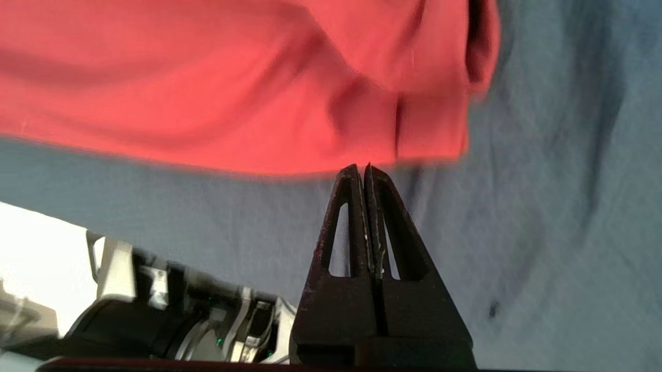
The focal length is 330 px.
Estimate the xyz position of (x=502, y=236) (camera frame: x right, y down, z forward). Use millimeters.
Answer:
(83, 25, 159)

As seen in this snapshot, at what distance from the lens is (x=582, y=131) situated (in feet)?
0.437

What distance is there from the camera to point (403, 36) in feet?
0.393

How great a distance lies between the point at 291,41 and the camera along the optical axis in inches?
5.59

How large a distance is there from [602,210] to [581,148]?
47 millimetres

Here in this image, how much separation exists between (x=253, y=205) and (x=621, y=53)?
181 mm

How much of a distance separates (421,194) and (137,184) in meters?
0.177

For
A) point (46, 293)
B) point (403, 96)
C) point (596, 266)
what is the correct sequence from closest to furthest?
point (403, 96) < point (596, 266) < point (46, 293)

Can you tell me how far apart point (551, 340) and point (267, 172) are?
18.3 centimetres

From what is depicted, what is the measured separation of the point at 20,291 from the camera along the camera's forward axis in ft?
4.118

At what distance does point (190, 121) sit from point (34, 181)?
6.42 inches

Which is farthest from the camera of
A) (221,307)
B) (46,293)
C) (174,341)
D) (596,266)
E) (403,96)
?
(46,293)

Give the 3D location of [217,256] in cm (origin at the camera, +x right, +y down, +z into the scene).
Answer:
(-7.9, 5.1, 23.6)

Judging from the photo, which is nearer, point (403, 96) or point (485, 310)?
point (403, 96)

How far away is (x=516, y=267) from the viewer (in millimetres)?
161

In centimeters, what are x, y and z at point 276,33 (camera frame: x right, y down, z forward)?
(-2.2, -6.4, 14.2)

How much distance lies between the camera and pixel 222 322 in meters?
0.720

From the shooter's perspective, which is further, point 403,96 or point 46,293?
point 46,293

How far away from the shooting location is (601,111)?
130 millimetres

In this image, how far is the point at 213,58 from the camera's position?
6.13 inches

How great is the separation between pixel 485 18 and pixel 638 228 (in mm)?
133

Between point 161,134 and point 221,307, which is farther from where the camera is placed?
point 221,307

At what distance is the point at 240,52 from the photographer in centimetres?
15.0
